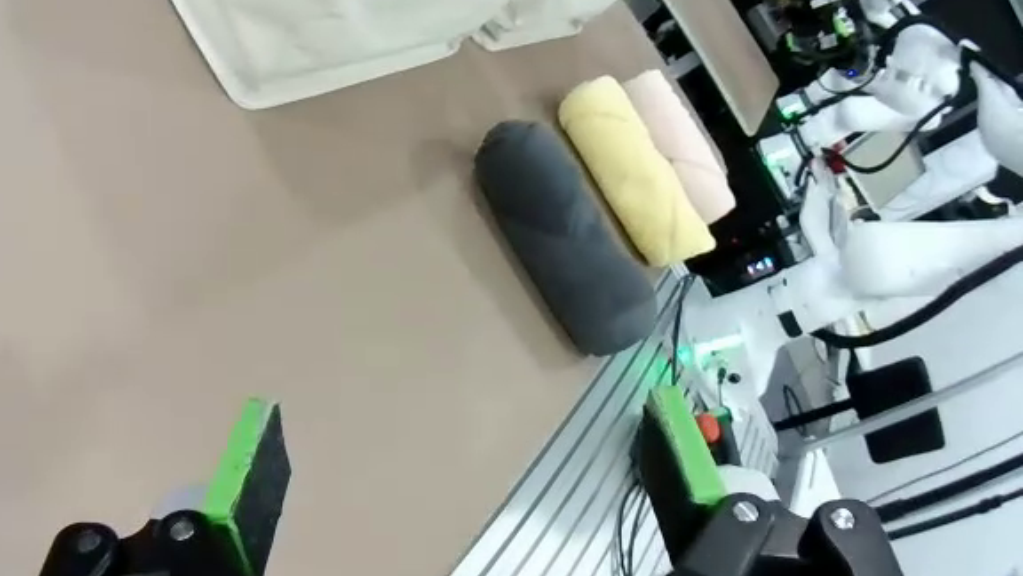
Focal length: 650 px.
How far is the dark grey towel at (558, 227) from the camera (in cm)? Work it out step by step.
True size ≈ 20.3 cm
Opposite edges: (496, 128), (631, 343)
Size in the image = √((631 - 496)² + (343 - 128)²) = 254 px
Depth = focal length × true size / size in the image = 650 × 20.3 / 254 = 51.9 cm
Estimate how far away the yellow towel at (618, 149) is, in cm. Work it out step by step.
True size ≈ 21.4 cm
Opposite edges: (580, 85), (684, 258)
Size in the image = √((684 - 580)² + (258 - 85)²) = 202 px
Depth = focal length × true size / size in the image = 650 × 21.4 / 202 = 68.9 cm
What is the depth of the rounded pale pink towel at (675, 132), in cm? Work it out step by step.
True size ≈ 20.8 cm
Opposite edges: (640, 75), (725, 213)
Size in the image = √((725 - 640)² + (213 - 75)²) = 162 px
Depth = focal length × true size / size in the image = 650 × 20.8 / 162 = 83.5 cm
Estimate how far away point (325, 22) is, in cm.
36.0
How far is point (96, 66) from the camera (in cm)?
33.7
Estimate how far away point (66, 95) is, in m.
0.316
